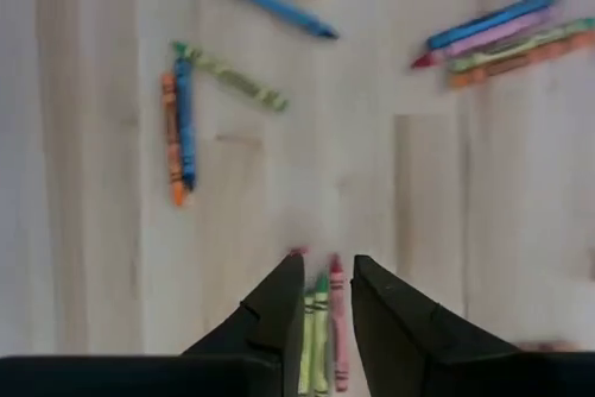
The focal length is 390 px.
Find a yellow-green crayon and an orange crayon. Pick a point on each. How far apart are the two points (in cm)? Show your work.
Yellow-green crayon: pixel (207, 63), depth ≈ 26.1 cm
Orange crayon: pixel (177, 190), depth ≈ 26.4 cm
Offset in the image plane ≈ 8.8 cm
Depth offset = 26.4 - 26.1 = 0.3 cm
Straight-line distance = √(offset in the image plane² + depth offset²) = √(8.8² + 0.3²) = 8.8 cm
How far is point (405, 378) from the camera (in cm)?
7.0
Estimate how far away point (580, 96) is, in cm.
24.1
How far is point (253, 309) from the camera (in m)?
0.073
